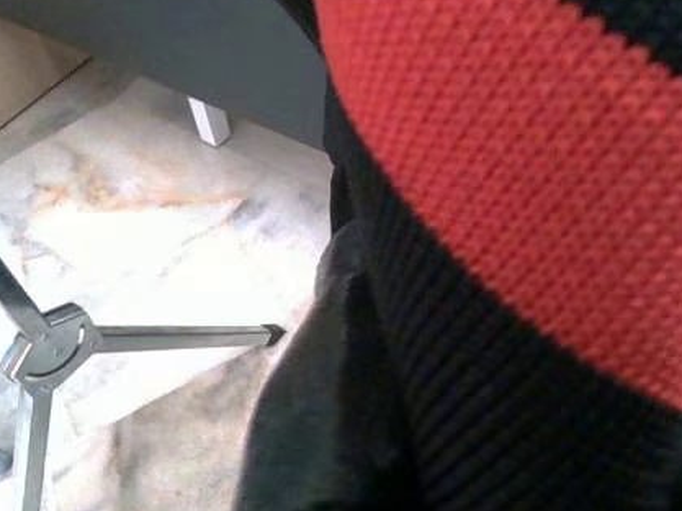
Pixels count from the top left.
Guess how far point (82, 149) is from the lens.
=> 111.0 centimetres
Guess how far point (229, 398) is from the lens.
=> 83.6 centimetres
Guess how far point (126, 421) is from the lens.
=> 83.4 centimetres
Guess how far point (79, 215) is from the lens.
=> 102.7 centimetres
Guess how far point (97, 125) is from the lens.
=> 114.2 centimetres
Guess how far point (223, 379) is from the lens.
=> 85.1 centimetres
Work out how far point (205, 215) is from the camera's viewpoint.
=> 100.4 centimetres
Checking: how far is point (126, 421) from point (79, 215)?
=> 35.9 centimetres
